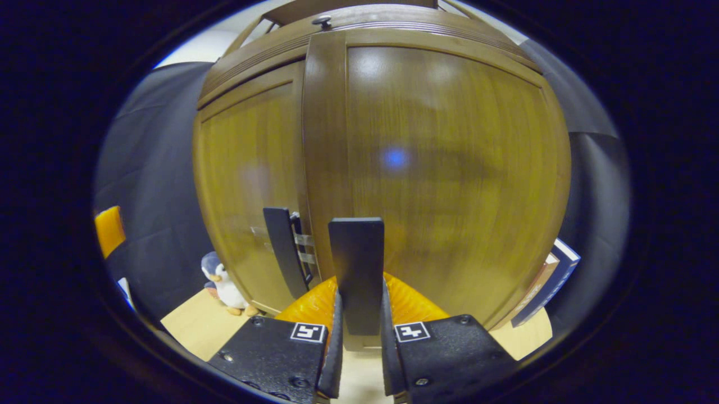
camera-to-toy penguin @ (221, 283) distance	336 millimeters
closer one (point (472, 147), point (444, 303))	point (472, 147)
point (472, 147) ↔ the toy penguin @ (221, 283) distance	598 millimeters
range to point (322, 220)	171 millimeters
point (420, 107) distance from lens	127 millimeters
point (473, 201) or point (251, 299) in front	point (473, 201)
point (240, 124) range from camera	174 millimeters
